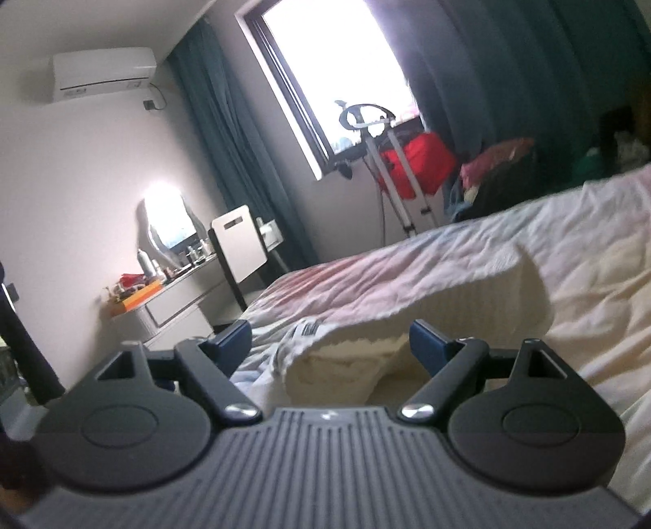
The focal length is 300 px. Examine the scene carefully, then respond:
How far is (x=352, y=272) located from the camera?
0.66 meters

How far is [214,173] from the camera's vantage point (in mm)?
2120

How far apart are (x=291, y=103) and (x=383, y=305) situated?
175.8cm

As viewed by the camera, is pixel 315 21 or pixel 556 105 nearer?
pixel 556 105

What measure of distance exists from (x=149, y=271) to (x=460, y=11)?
204.3 centimetres

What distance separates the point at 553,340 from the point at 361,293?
381mm

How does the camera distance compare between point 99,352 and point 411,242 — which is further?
point 99,352

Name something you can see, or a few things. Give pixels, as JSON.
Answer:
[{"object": "white garment", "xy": [407, 326]}]

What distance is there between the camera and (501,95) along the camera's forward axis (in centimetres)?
112.9

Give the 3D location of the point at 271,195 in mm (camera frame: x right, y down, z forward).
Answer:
(-410, -406, 2027)

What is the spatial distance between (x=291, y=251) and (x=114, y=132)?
152.2 centimetres

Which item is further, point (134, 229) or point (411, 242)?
point (134, 229)

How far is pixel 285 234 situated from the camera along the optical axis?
208.2 centimetres

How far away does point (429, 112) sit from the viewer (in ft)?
4.36

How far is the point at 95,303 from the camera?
4.045ft

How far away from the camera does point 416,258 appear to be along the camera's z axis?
23.23 inches

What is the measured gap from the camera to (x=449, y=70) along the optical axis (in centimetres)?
118.6

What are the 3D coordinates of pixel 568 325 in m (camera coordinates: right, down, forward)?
(0.252, 0.075, 0.243)
